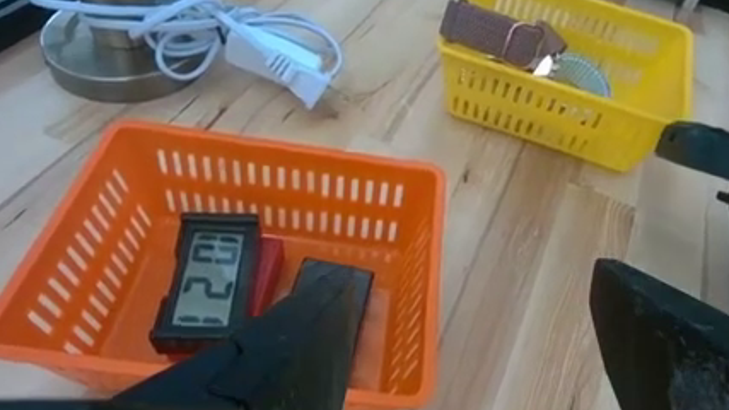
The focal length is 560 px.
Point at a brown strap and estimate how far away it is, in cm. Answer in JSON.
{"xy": [499, 35], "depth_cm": 31.9}
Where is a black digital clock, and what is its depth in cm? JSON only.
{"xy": [207, 281], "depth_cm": 23.3}
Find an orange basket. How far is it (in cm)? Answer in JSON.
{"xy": [137, 200], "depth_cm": 26.3}
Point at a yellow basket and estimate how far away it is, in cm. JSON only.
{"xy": [615, 69], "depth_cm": 40.8}
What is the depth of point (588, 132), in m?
0.336
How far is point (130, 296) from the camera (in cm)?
25.4
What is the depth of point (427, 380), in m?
0.193
